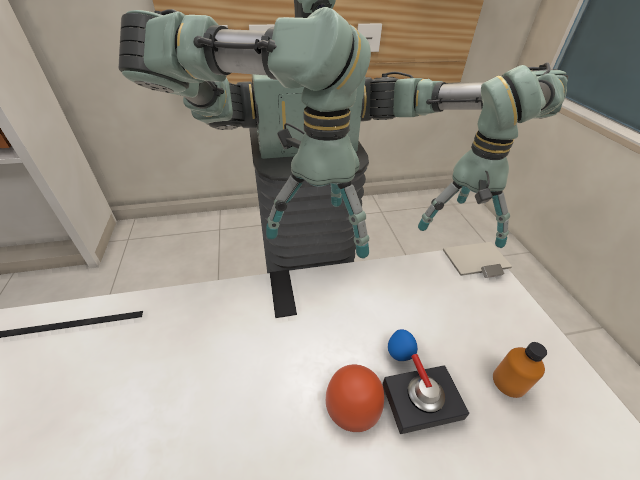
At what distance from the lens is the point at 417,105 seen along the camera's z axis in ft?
2.760

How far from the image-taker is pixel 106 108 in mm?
1959

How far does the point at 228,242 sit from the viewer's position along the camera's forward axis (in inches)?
88.19

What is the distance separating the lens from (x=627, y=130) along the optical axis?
1631mm

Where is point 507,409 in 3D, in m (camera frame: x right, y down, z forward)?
(0.416, 0.376, 0.737)

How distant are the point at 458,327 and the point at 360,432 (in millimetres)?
387

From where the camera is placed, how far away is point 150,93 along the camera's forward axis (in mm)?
1954

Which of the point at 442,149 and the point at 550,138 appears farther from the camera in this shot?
the point at 442,149

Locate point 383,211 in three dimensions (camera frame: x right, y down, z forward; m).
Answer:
(0.486, -0.218, 2.542)

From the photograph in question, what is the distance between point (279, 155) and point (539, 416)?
874 millimetres

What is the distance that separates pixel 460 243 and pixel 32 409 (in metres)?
2.261

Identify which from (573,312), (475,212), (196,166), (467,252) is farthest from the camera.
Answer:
(475,212)

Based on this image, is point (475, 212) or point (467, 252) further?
point (475, 212)

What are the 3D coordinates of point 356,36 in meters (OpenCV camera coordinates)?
(0.040, -0.220, 0.359)

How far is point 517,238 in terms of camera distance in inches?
91.76

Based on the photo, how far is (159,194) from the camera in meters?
2.394

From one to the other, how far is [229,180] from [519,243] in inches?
82.78

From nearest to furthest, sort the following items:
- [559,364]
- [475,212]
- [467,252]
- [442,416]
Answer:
[442,416] → [559,364] → [467,252] → [475,212]

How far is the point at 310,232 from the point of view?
97.6cm

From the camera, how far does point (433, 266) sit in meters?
1.060

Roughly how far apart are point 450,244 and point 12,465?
2250 mm

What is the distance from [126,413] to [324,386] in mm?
430

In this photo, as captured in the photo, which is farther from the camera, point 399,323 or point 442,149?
point 442,149
